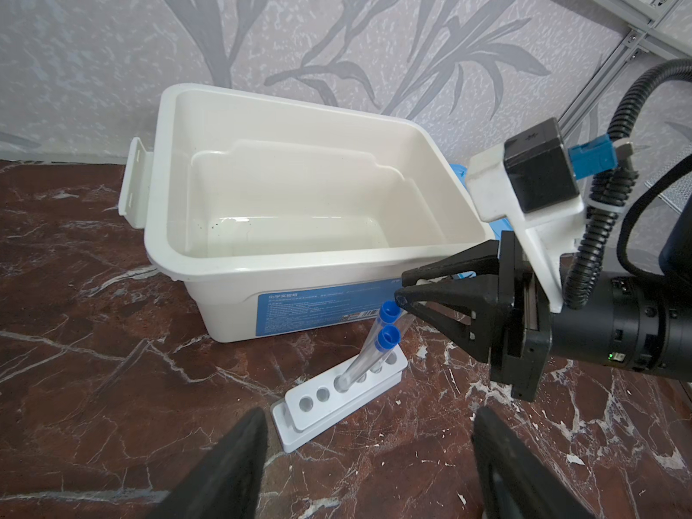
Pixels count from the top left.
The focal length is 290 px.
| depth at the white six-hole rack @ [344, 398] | 30.0 centimetres |
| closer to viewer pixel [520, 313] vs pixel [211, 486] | pixel [211, 486] |
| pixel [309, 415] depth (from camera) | 28.4 centimetres |
